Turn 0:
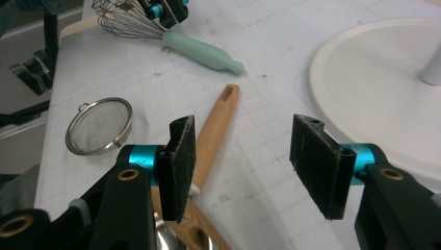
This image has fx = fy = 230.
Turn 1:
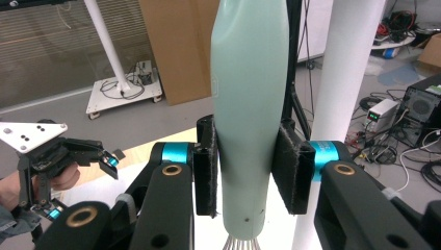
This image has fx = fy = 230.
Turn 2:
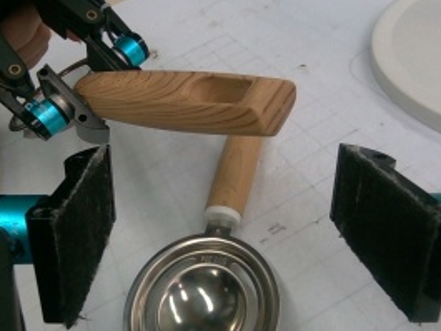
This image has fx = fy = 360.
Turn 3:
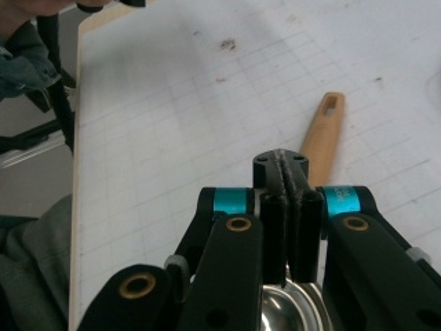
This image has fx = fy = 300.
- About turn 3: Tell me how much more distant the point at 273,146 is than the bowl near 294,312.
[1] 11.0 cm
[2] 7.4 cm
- 2
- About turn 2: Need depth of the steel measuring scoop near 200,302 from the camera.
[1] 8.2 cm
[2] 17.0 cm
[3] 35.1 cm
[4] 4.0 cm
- 2
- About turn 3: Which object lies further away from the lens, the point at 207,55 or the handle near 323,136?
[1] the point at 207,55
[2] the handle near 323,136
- 1
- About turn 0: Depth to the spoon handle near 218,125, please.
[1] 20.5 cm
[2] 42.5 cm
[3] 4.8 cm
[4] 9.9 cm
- 1
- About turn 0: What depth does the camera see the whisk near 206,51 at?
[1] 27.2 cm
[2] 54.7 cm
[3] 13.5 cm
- 1
